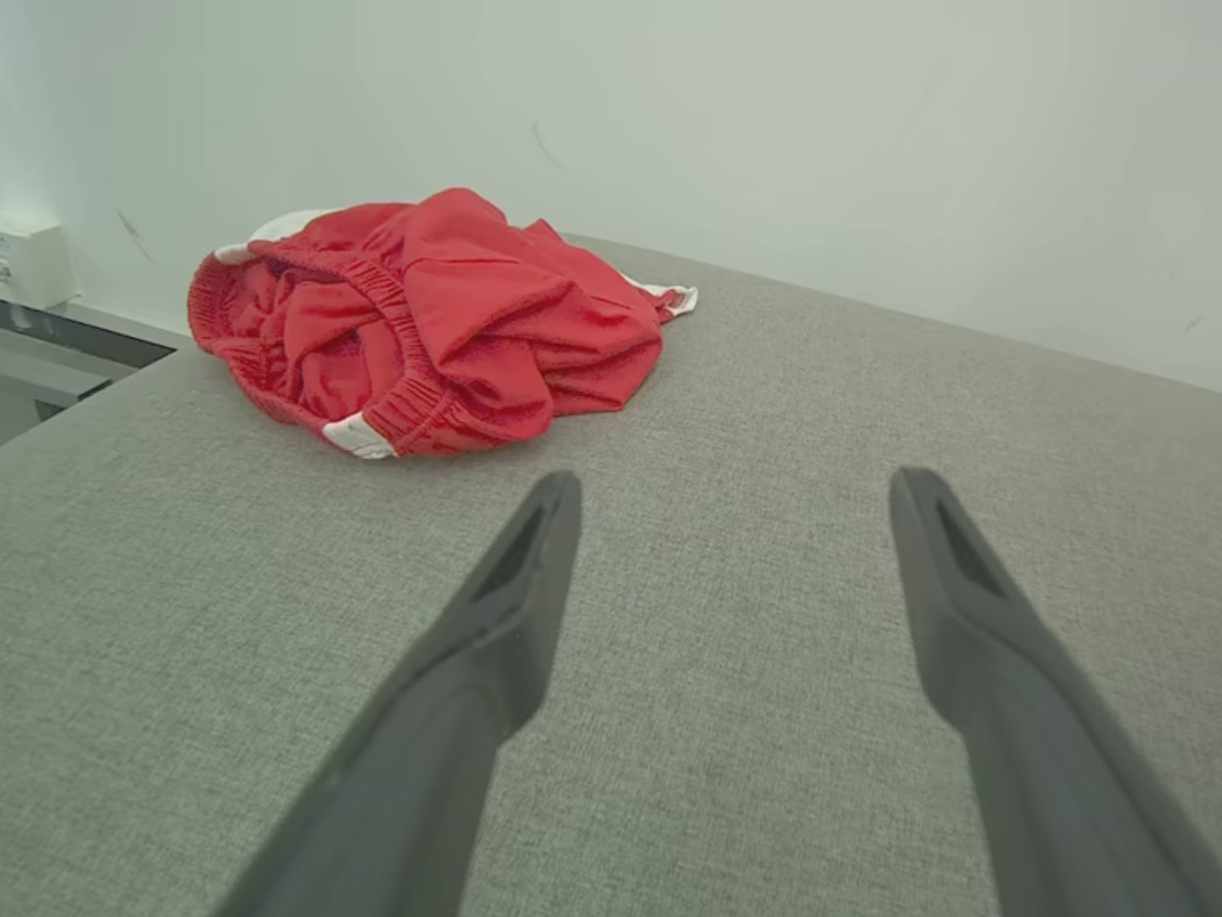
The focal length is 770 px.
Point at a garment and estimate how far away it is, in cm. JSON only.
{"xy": [416, 329], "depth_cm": 30.4}
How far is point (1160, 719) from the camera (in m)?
0.239
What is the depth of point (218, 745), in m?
0.199
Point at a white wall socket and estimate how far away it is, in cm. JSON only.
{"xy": [11, 242], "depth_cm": 75.3}
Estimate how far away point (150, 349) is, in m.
0.824
